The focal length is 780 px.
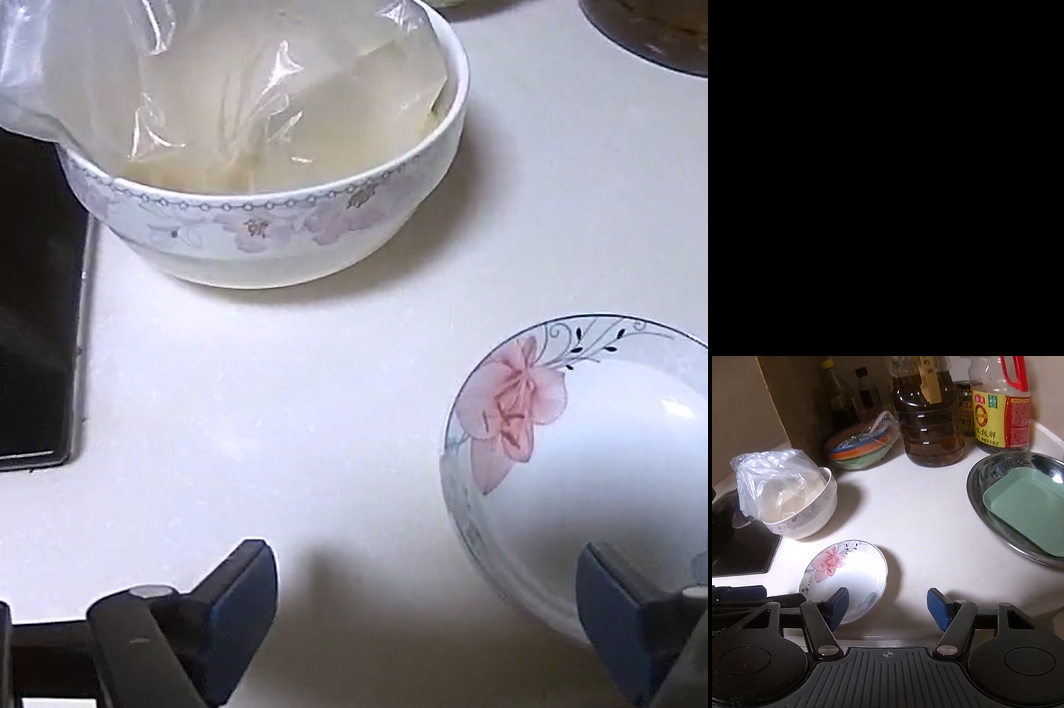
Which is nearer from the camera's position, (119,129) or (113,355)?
(119,129)

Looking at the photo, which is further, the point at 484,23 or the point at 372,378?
the point at 484,23

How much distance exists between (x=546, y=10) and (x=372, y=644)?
1.065 ft

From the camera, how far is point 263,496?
0.211m

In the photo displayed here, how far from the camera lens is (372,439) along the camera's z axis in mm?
223

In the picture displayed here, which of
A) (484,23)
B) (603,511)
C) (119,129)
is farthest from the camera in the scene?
(484,23)

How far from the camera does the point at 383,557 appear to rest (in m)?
0.202

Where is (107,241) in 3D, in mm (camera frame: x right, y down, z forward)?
(-88, -40, 266)

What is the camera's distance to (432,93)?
0.696 ft

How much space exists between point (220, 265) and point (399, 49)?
7.7 centimetres

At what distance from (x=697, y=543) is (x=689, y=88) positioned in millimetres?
240

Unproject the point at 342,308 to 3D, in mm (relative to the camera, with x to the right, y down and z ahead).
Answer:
(-4, -15, 250)

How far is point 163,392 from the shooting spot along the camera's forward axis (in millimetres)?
231

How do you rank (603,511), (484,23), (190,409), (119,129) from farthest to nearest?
1. (484,23)
2. (190,409)
3. (603,511)
4. (119,129)

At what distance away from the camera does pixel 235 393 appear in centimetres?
23.1

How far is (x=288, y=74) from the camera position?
0.191 meters

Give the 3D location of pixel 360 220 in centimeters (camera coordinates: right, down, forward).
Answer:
(0.2, -3.6, 20.8)

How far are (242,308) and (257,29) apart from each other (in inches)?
3.74

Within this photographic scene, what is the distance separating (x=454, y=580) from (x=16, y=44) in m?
0.173

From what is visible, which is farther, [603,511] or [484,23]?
[484,23]

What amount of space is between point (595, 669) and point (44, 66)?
20.1 cm

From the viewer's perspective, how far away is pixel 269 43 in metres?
0.185

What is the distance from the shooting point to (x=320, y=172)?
0.654 feet
